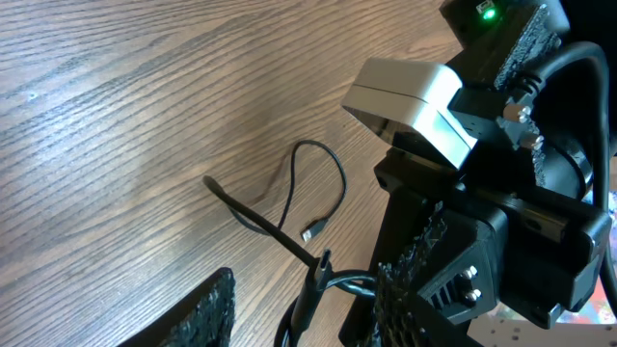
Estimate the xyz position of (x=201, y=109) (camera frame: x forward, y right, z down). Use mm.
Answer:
(315, -109, -65)

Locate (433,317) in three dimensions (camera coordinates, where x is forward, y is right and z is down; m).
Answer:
(0.064, 0.026, 0.030)

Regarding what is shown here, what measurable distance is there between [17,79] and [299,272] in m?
0.333

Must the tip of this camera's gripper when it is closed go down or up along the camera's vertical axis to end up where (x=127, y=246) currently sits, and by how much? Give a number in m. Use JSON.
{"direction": "down", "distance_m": 0.029}

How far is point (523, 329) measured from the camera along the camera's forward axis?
34.5 cm

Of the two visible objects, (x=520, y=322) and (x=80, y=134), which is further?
(x=520, y=322)

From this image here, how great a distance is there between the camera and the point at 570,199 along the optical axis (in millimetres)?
120

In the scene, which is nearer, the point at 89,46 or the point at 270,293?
the point at 89,46

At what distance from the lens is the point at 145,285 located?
0.281 meters

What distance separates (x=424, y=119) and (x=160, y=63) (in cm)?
27.0

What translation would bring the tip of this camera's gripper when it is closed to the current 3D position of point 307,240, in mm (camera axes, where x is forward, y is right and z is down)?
(320, -2, 54)

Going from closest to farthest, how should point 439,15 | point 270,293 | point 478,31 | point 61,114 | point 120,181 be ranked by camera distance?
1. point 478,31
2. point 61,114
3. point 120,181
4. point 270,293
5. point 439,15

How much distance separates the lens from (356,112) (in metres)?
0.123

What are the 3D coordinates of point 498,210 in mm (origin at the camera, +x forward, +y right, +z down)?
(128, 78, 15)

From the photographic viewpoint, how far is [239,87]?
0.345 meters

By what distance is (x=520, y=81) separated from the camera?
0.323 ft

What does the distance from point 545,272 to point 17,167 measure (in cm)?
32.6

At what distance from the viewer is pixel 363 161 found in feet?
1.636

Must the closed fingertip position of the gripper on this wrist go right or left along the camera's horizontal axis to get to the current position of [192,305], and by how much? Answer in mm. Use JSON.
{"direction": "left", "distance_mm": 25}

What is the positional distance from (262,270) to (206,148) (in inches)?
6.14

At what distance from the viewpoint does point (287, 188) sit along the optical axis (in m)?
0.393

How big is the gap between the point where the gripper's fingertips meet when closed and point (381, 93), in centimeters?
7.0

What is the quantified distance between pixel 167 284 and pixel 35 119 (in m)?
0.174

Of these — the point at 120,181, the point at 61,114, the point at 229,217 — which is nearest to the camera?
the point at 61,114

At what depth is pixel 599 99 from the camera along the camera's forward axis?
133 millimetres

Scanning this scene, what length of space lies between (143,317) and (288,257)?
0.171 metres
